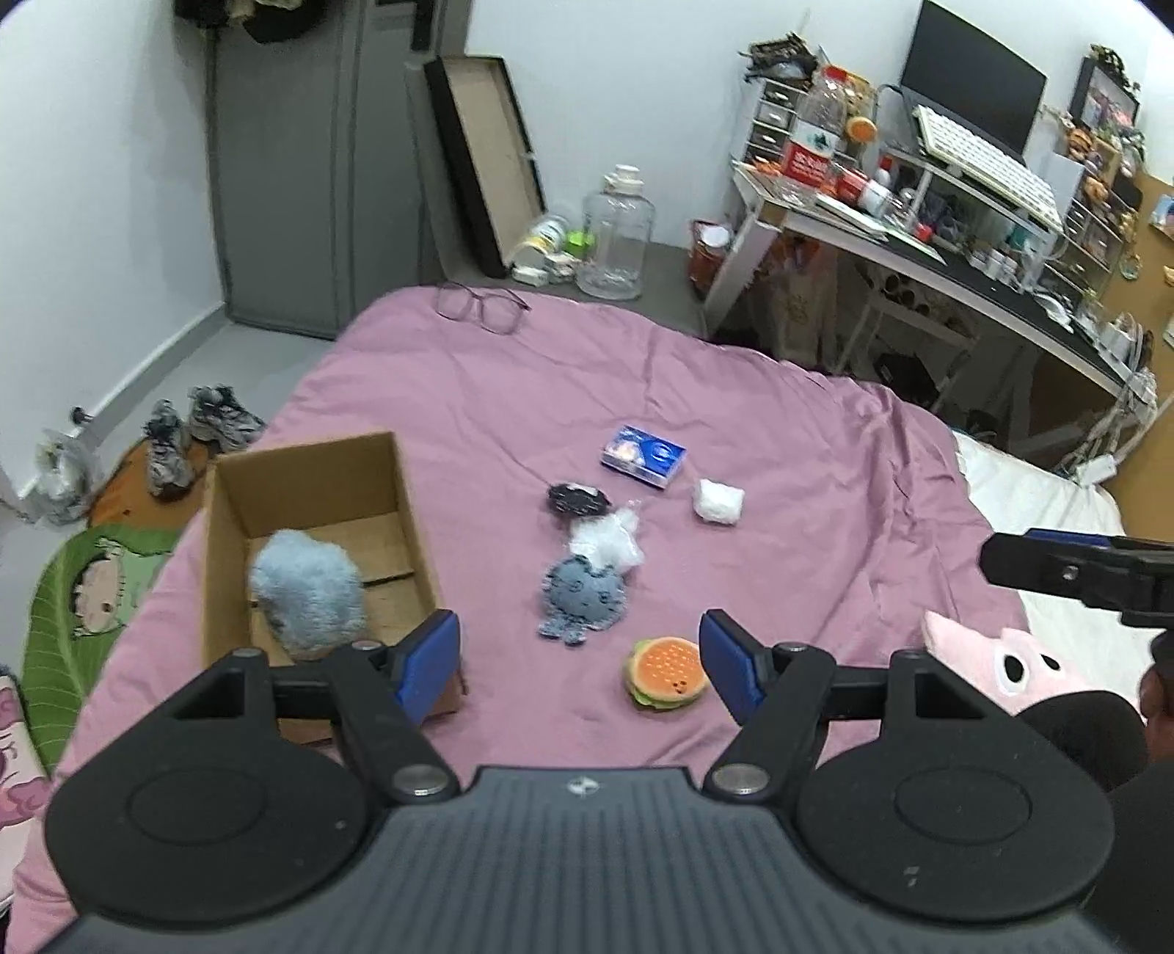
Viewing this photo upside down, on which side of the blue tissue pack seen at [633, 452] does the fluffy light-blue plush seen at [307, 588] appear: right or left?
right
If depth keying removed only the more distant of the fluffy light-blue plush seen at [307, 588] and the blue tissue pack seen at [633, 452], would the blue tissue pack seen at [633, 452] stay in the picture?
no
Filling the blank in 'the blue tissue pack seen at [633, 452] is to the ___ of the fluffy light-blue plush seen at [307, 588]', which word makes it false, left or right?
left
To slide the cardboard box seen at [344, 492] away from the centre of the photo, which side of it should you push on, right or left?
right
